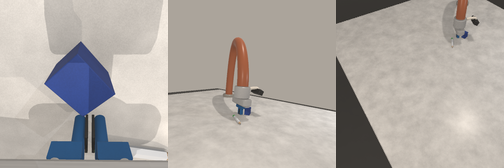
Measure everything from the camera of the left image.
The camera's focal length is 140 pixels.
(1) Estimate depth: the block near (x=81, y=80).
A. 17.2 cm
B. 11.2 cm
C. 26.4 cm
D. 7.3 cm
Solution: D.
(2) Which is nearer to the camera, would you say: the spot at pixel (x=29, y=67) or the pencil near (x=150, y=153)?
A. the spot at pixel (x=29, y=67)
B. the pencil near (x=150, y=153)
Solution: A.
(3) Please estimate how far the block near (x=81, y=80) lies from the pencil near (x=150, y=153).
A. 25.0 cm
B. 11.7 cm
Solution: B.
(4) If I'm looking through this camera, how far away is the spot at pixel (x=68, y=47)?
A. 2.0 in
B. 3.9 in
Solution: B.
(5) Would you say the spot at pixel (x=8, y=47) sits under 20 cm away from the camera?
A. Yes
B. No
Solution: A.
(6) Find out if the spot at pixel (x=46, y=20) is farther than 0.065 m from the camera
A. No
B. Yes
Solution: B.
